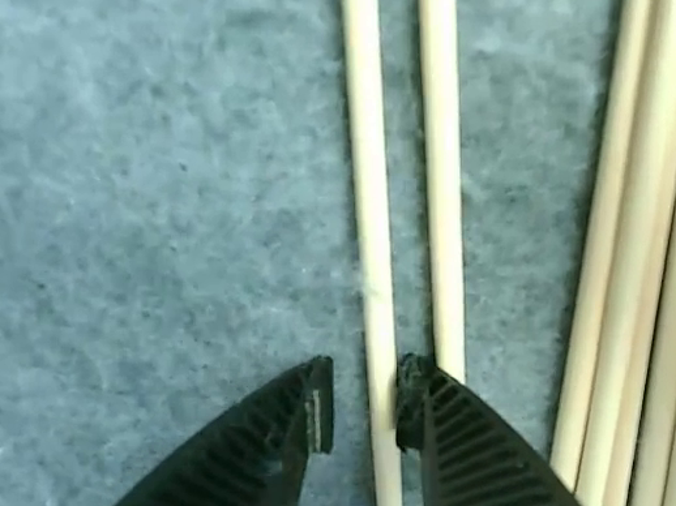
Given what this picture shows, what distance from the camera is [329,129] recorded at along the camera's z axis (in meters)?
0.106

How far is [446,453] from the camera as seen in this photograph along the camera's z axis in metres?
0.093

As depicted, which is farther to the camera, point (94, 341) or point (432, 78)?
point (94, 341)

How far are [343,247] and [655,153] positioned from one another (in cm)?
5.7

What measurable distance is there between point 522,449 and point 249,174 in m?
0.067

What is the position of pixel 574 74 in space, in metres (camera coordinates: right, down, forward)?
(0.041, -0.031, 0.101)

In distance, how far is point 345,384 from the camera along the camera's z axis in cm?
12.1

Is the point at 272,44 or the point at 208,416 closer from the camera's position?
the point at 272,44

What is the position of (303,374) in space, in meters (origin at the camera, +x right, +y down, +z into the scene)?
(-0.007, 0.023, 0.112)

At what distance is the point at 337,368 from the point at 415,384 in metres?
0.018

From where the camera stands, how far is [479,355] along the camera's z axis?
4.63 inches

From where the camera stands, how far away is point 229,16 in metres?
0.101

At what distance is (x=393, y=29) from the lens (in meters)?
0.100

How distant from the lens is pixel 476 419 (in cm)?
9.9

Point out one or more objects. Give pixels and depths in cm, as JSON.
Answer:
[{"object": "grey carpet", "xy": [108, 170], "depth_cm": 10.9}]

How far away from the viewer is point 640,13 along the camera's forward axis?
0.306 ft

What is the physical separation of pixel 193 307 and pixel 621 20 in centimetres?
9.3
